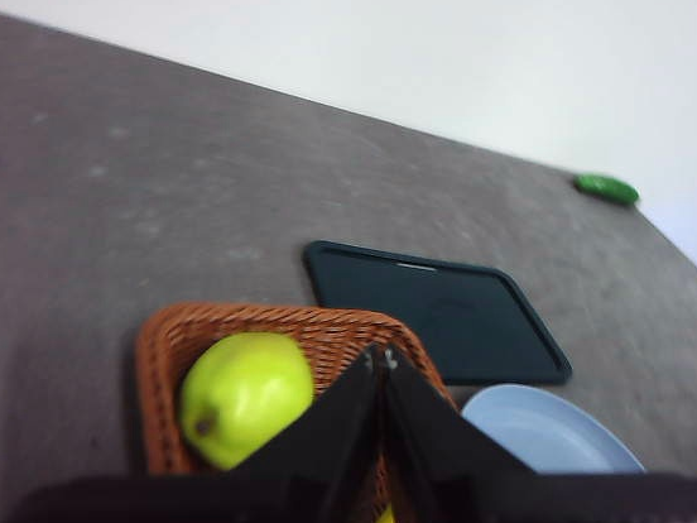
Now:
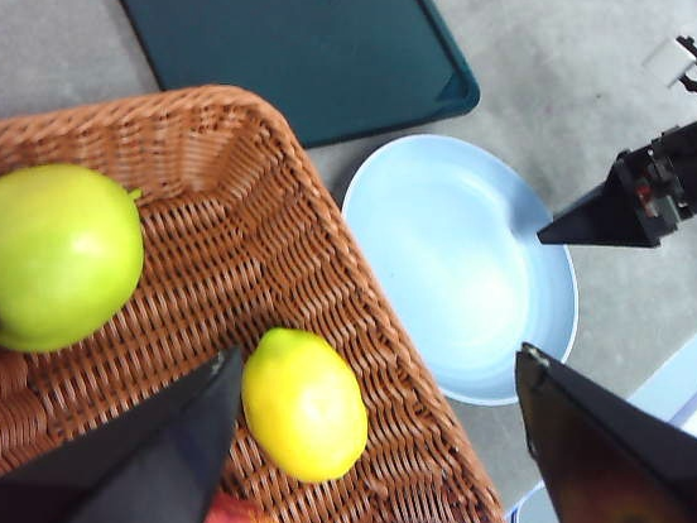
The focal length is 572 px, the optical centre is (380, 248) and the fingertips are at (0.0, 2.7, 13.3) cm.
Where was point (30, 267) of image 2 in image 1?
[246, 387]
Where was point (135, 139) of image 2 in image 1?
[313, 337]
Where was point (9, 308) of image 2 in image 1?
[225, 415]
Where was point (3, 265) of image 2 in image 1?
[228, 384]
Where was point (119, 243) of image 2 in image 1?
[299, 387]
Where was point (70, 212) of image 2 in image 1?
[274, 359]
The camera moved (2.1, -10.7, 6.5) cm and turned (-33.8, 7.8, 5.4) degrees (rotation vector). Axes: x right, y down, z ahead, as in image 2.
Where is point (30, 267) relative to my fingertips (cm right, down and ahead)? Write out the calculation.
Match in image 1: (246, 387)
Lens distortion: small
Without the rotation = (246, 387) rotated by (33.8, -7.8, -5.4) degrees = (151, 54)
Disparity in y = 54 − 267 = -213 px
Pixels from centre = 54 − 248 = -194 px
Depth = (focal length × move down − pixels from centre × move ahead) / disparity = (572 × (-10.7) − (-194) × 6.5) / (-213) = (-6120.4 − (-1261)) / (-213) = -4859.4 / (-213) = 22.8 cm
Right of the camera ≈ -13.8 cm
Down from the camera ≈ 0.7 cm
Offset = (right, down, depth) − fingertips = (-13.8, 0.7, 22.8) − (0.0, 2.7, 13.3) = (-13.8, -2.0, 9.5) cm
Between the fingers? no
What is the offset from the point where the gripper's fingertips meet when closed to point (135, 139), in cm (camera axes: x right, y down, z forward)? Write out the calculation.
Match in image 1: (313, 337)
Lens distortion: small
Without the rotation = (313, 337) rotated by (33.8, -7.8, -5.4) degrees = (213, -9)
Disparity in y = -9 − 139 = -148 px
Pixels from centre = -9 − 248 = -257 px
Depth = (focal length × move down − pixels from centre × move ahead) / disparity = (572 × (-10.7) − (-257) × 6.5) / (-148) = (-6120.4 − (-1670.5)) / (-148) = -4449.9 / (-148) = 30.1 cm
Right of the camera = (x − centre x) × depth / focal length = (135 − 380) × 30.1 / 572 = -12.9 cm
Down from the camera = (y − centre y) × depth / focal length = (139 − 248) × 30.1 / 572 = -5.7 cm
Offset = (right, down, depth) − fingertips = (-12.9, -5.7, 30.1) − (0.0, 2.7, 13.3) = (-12.9, -8.4, 16.8) cm
Between the fingers? no
